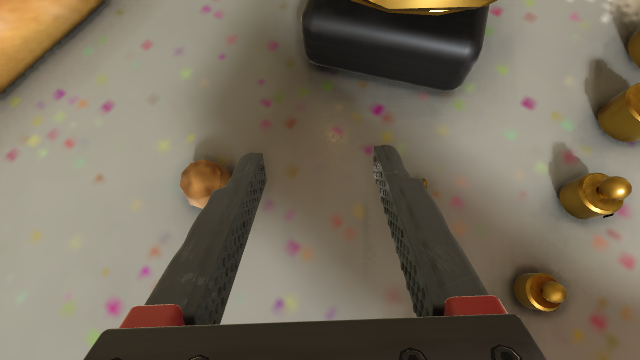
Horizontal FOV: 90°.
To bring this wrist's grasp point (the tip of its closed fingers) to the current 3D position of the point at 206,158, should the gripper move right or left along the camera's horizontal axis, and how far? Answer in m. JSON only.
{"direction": "left", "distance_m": 0.082}

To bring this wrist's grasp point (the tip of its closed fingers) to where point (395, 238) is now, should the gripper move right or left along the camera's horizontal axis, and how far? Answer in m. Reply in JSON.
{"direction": "right", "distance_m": 0.028}

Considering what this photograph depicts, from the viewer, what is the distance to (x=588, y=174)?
19.5 cm

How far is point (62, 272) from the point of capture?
0.212 metres

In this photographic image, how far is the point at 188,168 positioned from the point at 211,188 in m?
0.020

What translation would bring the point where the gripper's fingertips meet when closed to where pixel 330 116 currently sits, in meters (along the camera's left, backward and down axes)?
(-0.008, -0.069, -0.038)

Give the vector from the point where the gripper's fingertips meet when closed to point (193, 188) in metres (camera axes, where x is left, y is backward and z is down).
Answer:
(0.075, -0.024, 0.014)

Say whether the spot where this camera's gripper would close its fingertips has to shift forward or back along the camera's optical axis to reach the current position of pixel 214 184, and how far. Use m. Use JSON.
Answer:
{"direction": "forward", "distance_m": 0.026}

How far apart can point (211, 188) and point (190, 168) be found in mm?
19

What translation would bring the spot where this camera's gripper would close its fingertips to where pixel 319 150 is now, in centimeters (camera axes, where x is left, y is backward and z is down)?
(0.0, -6.1, -1.2)

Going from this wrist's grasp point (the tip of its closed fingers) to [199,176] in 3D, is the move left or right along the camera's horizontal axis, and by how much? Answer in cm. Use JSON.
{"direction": "left", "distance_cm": 7.2}

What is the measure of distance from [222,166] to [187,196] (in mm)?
29

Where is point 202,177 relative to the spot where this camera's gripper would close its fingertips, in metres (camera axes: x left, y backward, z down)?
(0.070, -0.023, 0.007)

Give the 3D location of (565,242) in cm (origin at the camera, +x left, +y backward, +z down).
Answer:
(-15.5, -20.1, 3.9)

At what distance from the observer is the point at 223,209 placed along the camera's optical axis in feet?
0.383

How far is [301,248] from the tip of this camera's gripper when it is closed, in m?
0.068

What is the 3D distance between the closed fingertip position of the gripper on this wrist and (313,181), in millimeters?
55

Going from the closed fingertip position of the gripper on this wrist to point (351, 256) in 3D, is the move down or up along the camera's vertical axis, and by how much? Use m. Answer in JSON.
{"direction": "down", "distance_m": 0.058}

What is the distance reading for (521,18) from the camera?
0.835 ft

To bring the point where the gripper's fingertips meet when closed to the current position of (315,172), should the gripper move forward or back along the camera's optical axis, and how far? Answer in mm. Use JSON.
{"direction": "forward", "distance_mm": 56}
